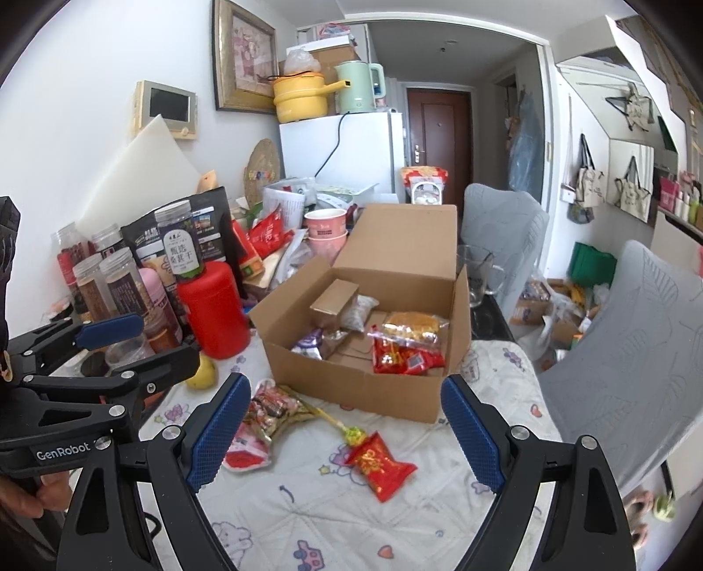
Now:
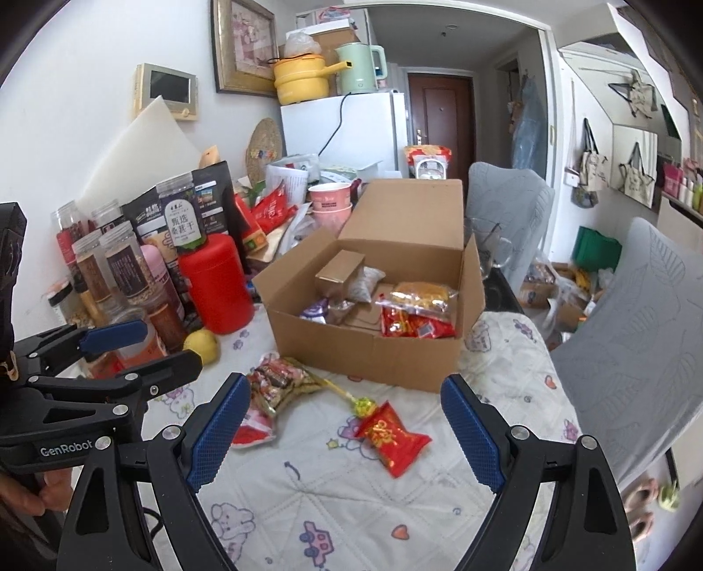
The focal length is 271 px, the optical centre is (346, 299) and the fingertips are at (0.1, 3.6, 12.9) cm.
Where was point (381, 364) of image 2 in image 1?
[371, 394]
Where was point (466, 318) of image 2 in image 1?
[453, 354]
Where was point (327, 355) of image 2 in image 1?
[320, 386]
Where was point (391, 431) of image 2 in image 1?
[379, 460]
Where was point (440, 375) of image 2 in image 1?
[427, 406]
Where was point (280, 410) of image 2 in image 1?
[275, 437]
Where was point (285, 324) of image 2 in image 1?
[281, 357]
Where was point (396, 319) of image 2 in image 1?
[387, 350]
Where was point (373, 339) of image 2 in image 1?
[363, 374]
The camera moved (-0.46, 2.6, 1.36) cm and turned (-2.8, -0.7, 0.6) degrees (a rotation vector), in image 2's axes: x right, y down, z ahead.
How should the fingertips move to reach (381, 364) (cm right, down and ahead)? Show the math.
In image 1: (371, 394)
Lens distortion: too large to triangulate
Depth ≈ 29.6 cm
Right of the camera = (x − centre x) × depth ÷ focal length = (381 − 346) × 29.6 ÷ 271 = 3.8 cm
Down from the camera = (y − centre y) × depth ÷ focal length = (364 − 299) × 29.6 ÷ 271 = 7.1 cm
From the fingertips = (right, down, depth) − fingertips = (3.8, 7.1, 29.6) − (0.1, 3.6, 12.9) = (3.7, 3.5, 16.7) cm
Is that point where the fingertips would close? no
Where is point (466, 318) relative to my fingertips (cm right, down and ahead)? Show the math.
In image 1: (453, 354)
Lens distortion: too large to triangulate
Depth ≈ 26.4 cm
Right of the camera ≈ 12.6 cm
Down from the camera ≈ 1.9 cm
From the fingertips = (right, down, depth) − fingertips = (12.6, 1.9, 26.4) − (0.1, 3.6, 12.9) = (12.5, -1.7, 13.5) cm
Is that point where the fingertips would close? no
